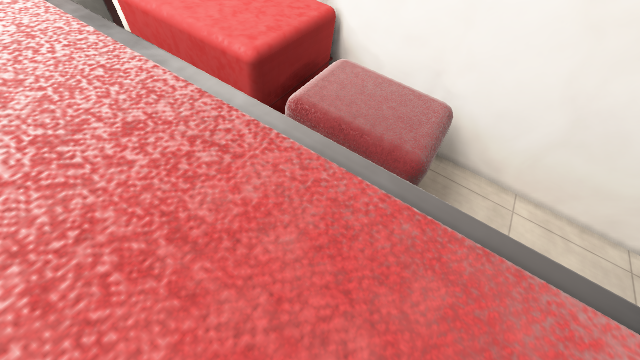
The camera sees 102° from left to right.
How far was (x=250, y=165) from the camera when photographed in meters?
0.35

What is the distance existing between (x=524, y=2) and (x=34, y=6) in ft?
4.91

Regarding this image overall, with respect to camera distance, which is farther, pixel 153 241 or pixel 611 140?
pixel 611 140

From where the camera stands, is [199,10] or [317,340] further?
[199,10]

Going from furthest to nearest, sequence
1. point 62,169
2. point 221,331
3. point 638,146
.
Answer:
1. point 638,146
2. point 62,169
3. point 221,331

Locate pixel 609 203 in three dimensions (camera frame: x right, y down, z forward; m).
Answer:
(1.461, 0.119, 1.324)

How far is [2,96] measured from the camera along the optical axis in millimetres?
373

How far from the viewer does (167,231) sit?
28.6 cm

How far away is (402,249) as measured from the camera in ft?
1.00

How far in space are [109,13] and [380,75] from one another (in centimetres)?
162.0

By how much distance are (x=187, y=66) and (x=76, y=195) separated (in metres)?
0.30

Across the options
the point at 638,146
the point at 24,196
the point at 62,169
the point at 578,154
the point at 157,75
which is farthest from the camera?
the point at 578,154

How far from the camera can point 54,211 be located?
0.28m

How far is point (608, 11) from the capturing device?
0.93 meters

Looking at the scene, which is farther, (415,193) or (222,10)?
(222,10)

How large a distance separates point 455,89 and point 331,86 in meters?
0.67

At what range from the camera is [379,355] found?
24.1 centimetres

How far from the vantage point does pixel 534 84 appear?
46.27 inches

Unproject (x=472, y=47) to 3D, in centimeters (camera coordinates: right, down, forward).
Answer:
(70.4, -61.2, 121.1)

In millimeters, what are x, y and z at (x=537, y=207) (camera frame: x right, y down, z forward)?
(1265, 160, 1526)

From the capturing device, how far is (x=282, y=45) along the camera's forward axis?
1160 mm

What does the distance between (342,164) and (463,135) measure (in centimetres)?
138.9

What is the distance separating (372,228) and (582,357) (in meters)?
0.24
